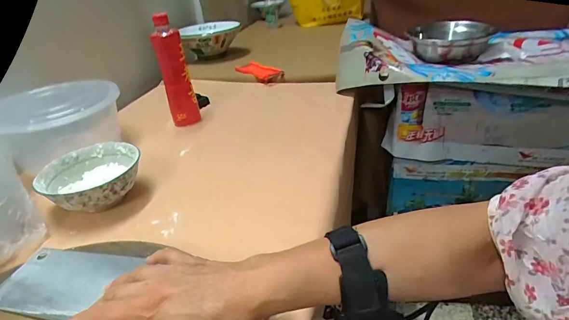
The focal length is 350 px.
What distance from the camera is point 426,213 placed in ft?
0.95

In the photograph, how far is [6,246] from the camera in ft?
1.48

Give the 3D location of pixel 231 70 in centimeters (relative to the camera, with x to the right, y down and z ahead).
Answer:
(-16.3, -27.7, 108.7)

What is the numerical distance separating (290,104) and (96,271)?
618 millimetres

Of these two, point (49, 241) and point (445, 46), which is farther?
point (445, 46)

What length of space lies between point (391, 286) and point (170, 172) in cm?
49.5

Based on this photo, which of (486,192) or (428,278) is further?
(486,192)

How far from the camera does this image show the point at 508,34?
883 millimetres

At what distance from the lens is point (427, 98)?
2.559 ft

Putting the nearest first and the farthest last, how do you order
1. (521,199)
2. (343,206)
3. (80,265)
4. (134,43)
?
(521,199), (80,265), (343,206), (134,43)

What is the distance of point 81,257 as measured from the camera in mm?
386

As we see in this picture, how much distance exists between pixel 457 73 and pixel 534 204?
0.56m

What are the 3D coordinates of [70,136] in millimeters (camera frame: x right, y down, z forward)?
(-439, -49, 725)

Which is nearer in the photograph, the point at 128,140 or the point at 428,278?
the point at 428,278

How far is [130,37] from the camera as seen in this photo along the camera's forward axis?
3.316 ft

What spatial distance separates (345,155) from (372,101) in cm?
20.0

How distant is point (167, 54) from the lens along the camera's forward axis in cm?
73.5

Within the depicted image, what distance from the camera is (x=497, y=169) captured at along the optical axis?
838 millimetres

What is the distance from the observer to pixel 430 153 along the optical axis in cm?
86.1

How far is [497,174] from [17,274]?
924 millimetres

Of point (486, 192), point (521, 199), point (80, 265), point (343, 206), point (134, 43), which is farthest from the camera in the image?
point (134, 43)

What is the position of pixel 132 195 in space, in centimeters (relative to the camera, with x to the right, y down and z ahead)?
(-23.9, 5.6, 55.7)

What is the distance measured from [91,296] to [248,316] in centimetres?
18.1
